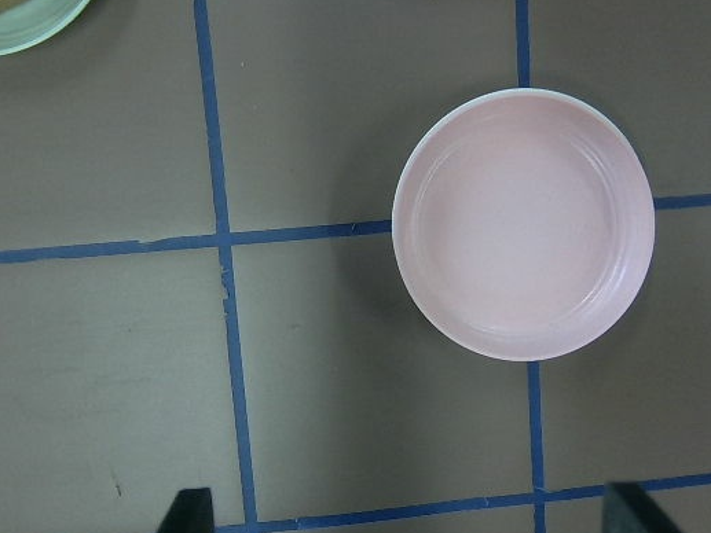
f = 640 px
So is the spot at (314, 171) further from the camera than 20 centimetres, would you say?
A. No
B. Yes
B. Yes
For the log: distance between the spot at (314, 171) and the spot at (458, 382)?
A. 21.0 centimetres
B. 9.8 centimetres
A. 21.0 centimetres
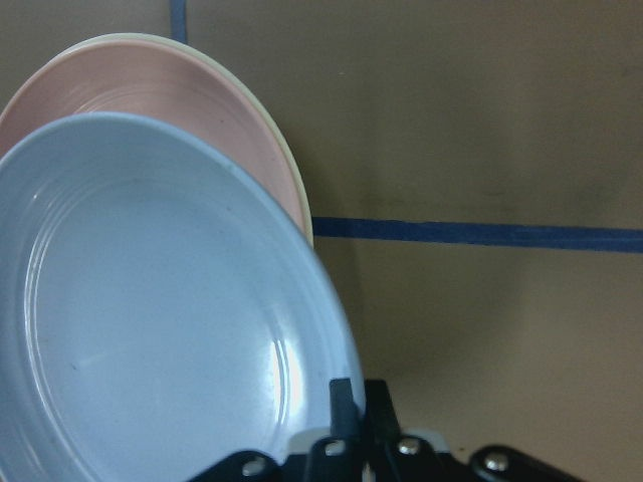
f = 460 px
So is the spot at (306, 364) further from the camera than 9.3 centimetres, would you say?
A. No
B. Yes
B. Yes
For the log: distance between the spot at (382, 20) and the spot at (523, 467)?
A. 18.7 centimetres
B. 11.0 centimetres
A. 18.7 centimetres
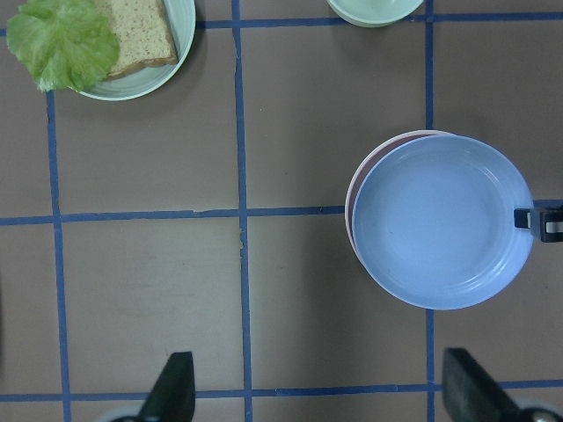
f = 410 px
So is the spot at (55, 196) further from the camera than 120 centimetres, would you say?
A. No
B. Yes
A. No
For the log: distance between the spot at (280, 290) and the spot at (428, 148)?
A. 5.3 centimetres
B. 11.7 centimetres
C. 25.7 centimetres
C. 25.7 centimetres
